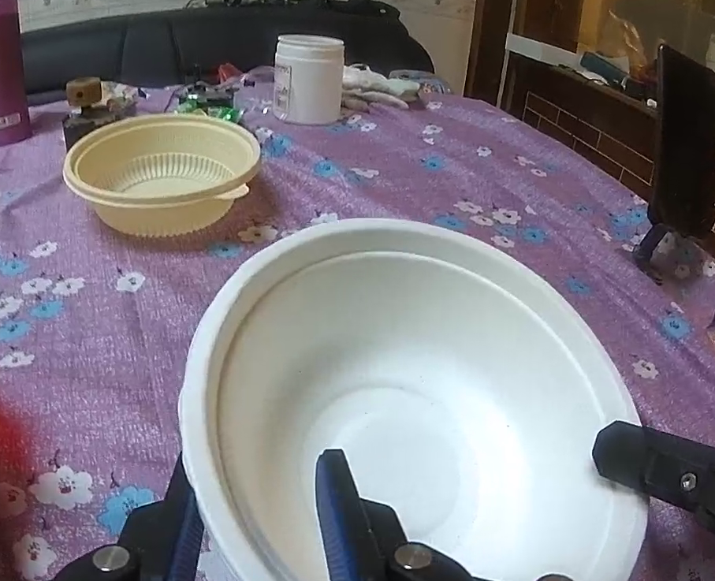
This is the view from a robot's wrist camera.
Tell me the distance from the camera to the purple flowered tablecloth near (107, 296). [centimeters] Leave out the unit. 25.6
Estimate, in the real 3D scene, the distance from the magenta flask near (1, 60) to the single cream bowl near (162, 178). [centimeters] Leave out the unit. 32.2
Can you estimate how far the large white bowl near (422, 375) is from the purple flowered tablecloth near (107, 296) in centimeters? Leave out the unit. 18.7
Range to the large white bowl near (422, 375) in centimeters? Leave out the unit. 18.6
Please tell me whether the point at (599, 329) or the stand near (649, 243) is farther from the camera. stand near (649, 243)
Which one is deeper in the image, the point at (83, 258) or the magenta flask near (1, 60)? magenta flask near (1, 60)
